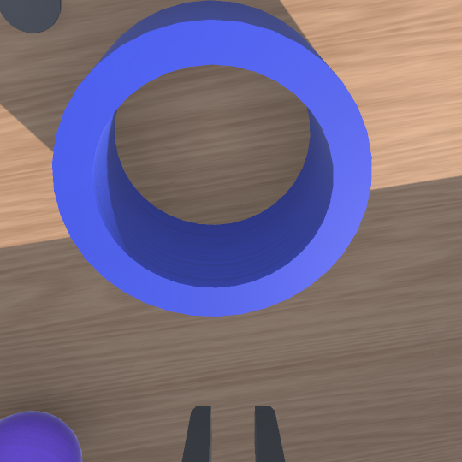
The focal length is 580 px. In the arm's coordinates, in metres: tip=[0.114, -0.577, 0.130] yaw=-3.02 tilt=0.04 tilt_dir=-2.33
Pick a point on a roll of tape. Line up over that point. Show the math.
Roll of tape: at (208, 252)
Spot straight below the gripper: (219, 133)
Gap right in the image ≈ -0.005 m
Gap up in the image ≈ -0.039 m
Image right, in the arm's axes = (cos(yaw), sin(yaw)) = (cos(-3.02), sin(-3.02)) = (-0.993, -0.121)
Image up, in the arm's axes = (-sin(yaw), cos(yaw)) = (0.121, -0.993)
Move = gap right · image right + gap up · image up = -0.005 · (-0.993, -0.121) + (-0.039) · (0.121, -0.993) = (0.000, 0.039) m
New position = tip + move = (0.114, -0.577) + (0.000, 0.039) = (0.114, -0.538) m
Length of the move = √(0.000² + 0.039²) = 0.039 m
Lined up before the move (within 0.02 m)? 0.039 ≥ 0.02, so no
